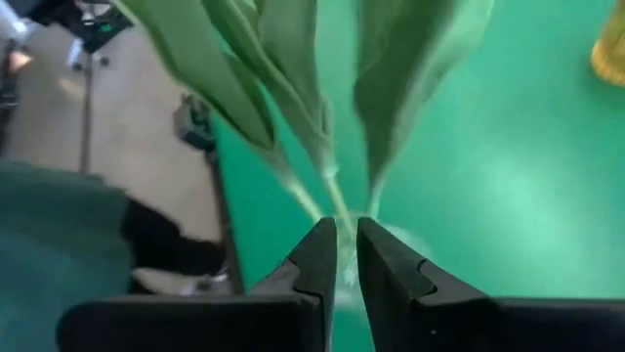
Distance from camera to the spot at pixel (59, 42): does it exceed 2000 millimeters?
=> yep
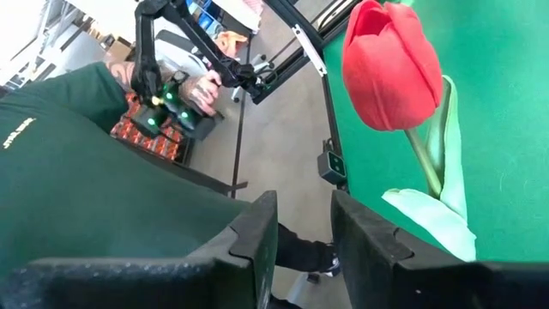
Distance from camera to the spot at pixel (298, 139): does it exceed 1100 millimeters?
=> yep
